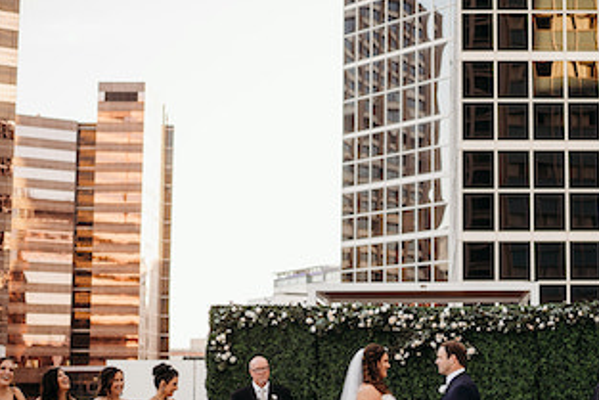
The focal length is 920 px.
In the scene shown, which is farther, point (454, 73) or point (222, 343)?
point (454, 73)

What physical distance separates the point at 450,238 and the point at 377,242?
27.4ft

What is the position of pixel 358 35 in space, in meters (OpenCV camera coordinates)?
(3.48, -9.46, 53.94)

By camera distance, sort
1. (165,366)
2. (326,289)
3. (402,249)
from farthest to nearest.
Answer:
(402,249) > (326,289) > (165,366)

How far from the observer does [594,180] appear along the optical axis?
3645 cm

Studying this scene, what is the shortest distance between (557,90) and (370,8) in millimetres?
19142

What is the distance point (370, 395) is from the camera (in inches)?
289

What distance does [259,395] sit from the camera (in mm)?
8143

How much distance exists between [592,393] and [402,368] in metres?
1.76

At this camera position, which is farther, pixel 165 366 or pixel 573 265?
pixel 573 265

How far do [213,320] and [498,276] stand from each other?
30.6 m

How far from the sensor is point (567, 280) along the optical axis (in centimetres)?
3705

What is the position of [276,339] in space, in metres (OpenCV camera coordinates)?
(-0.21, 1.32, 8.78)

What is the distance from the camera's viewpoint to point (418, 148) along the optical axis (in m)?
47.7

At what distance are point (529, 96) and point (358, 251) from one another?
17.5 metres

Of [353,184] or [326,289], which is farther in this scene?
[353,184]

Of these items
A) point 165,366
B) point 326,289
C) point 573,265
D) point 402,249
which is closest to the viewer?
point 165,366

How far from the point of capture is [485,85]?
36.8m

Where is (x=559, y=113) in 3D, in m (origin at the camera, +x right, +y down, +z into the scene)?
(10.44, -3.50, 36.40)

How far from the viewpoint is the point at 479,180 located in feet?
123

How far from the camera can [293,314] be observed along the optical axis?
346 inches

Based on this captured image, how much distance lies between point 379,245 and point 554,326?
4130 cm

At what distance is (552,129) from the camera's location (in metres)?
36.5
